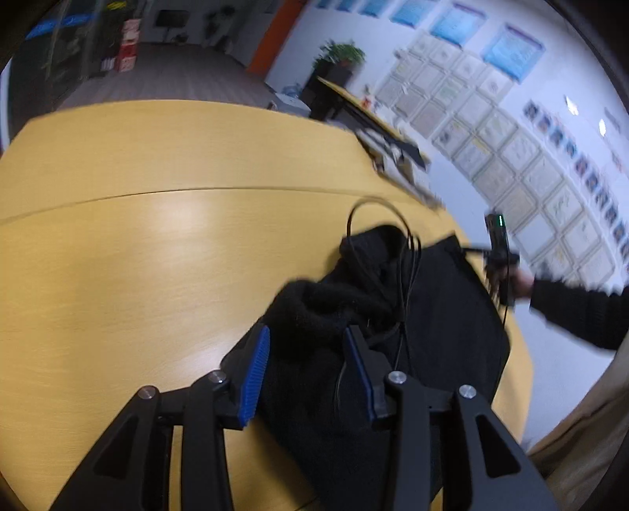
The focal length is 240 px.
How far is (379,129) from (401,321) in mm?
2015

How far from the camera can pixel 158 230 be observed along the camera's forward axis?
0.805 feet

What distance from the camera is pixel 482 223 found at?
1527 mm

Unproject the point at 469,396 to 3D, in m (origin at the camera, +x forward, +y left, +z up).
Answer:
(0.063, -0.058, -0.045)

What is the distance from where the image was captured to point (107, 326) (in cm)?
16.5

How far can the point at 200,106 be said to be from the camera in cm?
46.0

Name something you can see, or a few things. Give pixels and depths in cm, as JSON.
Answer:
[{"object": "wooden table", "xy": [137, 236], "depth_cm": 22.8}, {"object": "black fleece garment", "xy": [393, 315], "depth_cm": 26.6}]

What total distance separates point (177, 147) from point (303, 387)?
406mm

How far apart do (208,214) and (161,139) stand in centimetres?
21.0

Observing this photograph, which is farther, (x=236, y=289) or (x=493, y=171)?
(x=493, y=171)

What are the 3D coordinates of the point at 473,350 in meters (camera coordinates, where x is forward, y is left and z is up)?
(0.314, -0.277, -0.135)

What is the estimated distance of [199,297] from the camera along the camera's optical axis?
0.230m

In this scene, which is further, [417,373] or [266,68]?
[266,68]

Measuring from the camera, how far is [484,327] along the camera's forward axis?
36.5 centimetres

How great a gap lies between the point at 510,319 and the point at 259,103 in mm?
3645

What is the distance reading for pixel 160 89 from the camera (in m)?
2.027

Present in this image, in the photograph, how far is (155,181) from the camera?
27.9 cm

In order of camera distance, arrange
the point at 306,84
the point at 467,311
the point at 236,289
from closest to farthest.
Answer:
1. the point at 236,289
2. the point at 467,311
3. the point at 306,84
